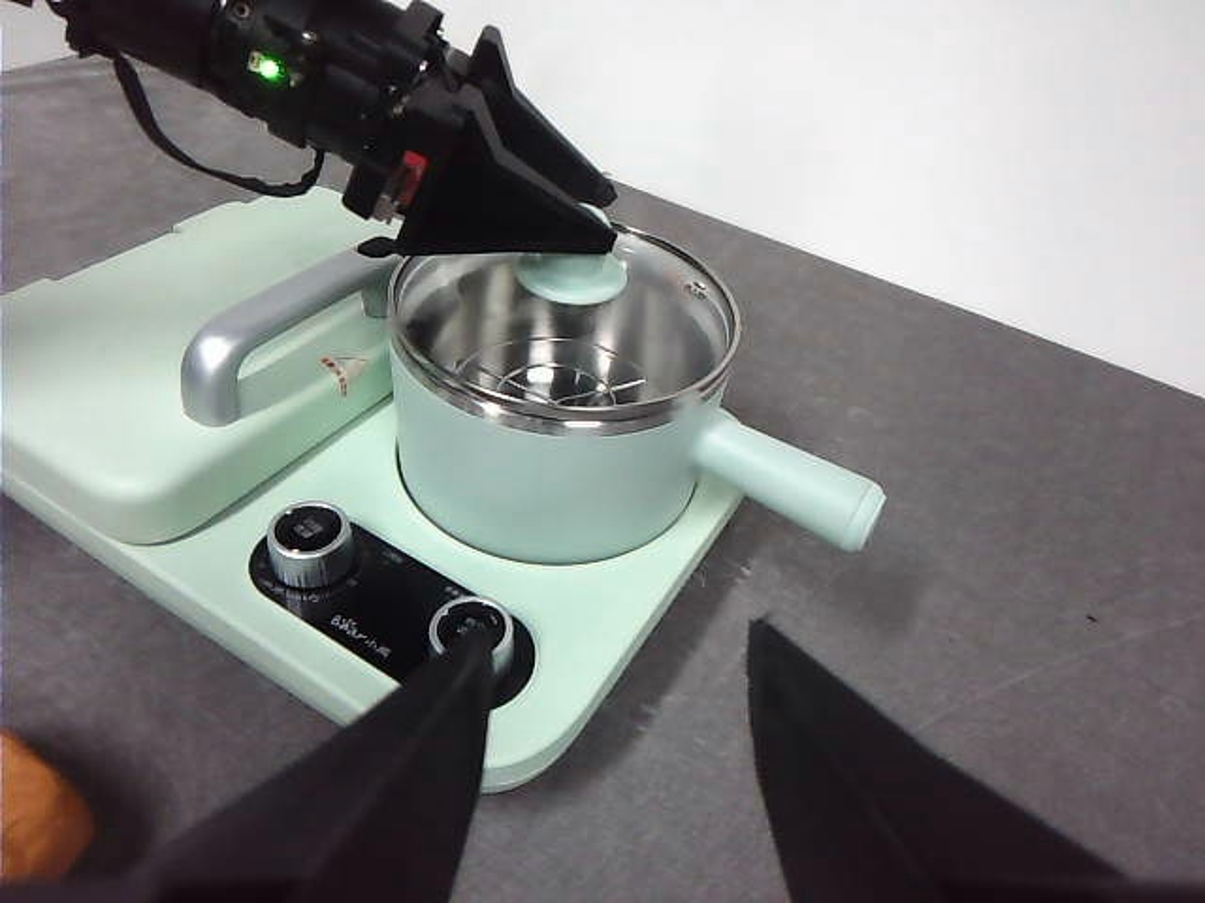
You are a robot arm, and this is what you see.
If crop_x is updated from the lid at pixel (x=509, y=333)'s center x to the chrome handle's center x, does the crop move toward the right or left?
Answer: left
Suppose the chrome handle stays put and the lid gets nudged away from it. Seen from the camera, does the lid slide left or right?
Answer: right
